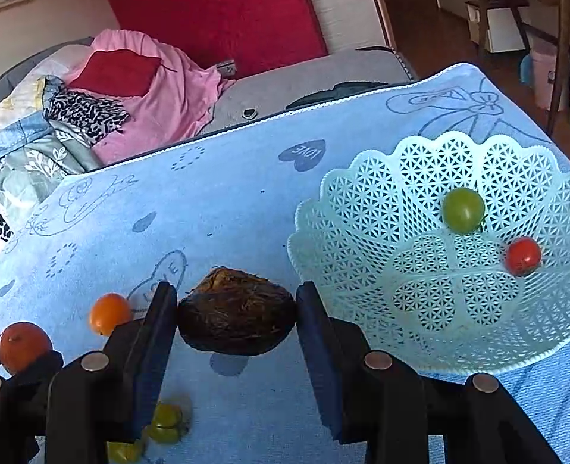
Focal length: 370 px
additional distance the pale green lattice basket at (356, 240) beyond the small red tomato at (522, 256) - 6.8 cm
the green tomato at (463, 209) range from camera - 25.0 cm
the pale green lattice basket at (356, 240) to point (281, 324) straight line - 16.7 cm
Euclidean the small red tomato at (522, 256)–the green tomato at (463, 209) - 6.1 cm
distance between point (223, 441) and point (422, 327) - 14.2 cm
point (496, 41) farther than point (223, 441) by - 189.7 cm
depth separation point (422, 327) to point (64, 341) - 8.7 cm
